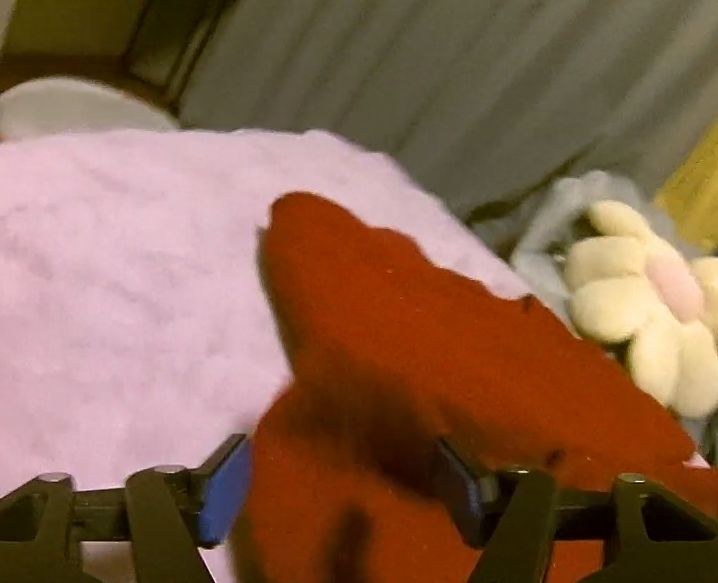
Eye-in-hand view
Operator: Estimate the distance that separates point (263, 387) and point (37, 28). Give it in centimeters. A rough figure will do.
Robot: Best guess: 168 cm.
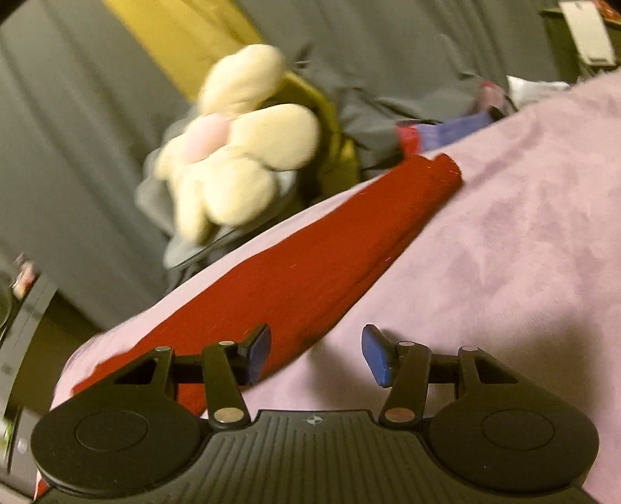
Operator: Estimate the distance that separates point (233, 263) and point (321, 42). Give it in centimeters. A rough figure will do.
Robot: Best guess: 75 cm.
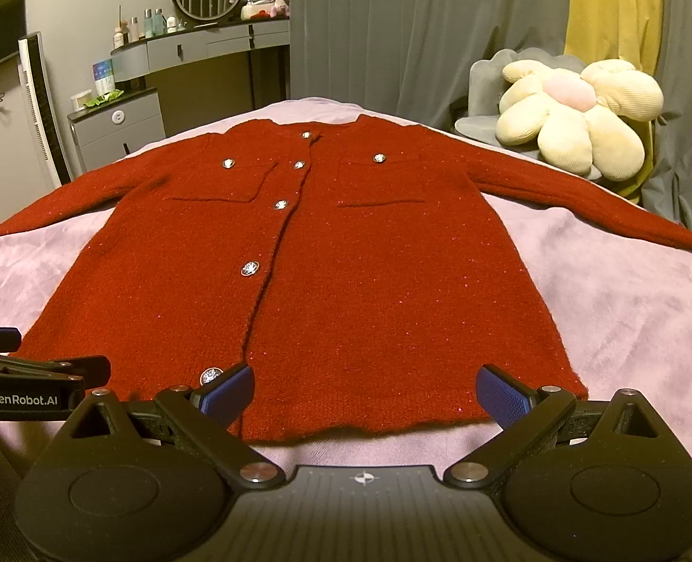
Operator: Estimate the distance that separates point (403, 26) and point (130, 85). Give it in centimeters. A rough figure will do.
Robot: Best guess: 126 cm.
